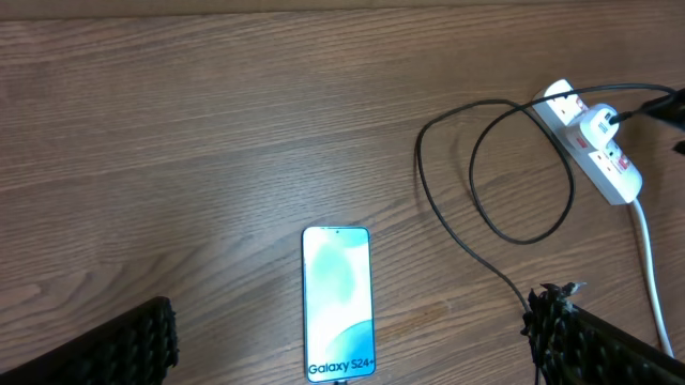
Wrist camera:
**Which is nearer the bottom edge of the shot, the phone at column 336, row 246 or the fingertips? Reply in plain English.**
The fingertips are closer to the bottom edge than the phone at column 336, row 246.

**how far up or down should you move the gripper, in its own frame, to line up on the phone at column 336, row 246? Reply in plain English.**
The TCP, moving up or down in gripper coordinates to center on the phone at column 336, row 246, needs to go 14.7 centimeters down.

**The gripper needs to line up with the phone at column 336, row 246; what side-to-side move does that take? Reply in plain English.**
I need to move sideways to line up with the phone, and the move is 0.7 centimeters to the left.

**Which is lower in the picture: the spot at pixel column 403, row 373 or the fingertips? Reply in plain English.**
In the picture, the spot at pixel column 403, row 373 appears lower than the fingertips.

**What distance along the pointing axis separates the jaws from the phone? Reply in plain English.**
Along the tool axis, the phone sits beyond the tool tip by 24.5 centimeters.

